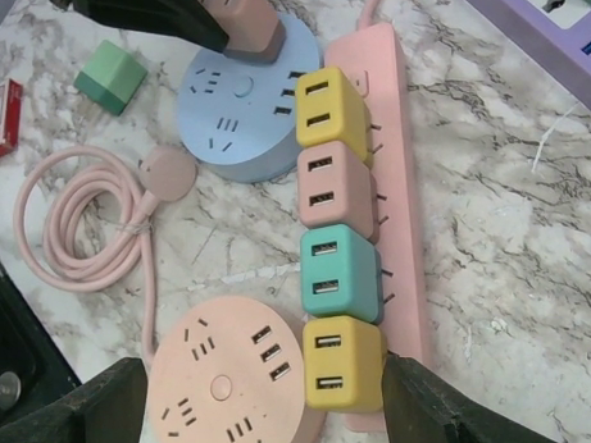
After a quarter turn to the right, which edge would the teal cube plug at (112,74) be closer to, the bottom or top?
Top.
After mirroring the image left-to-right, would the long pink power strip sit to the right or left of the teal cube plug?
Left.
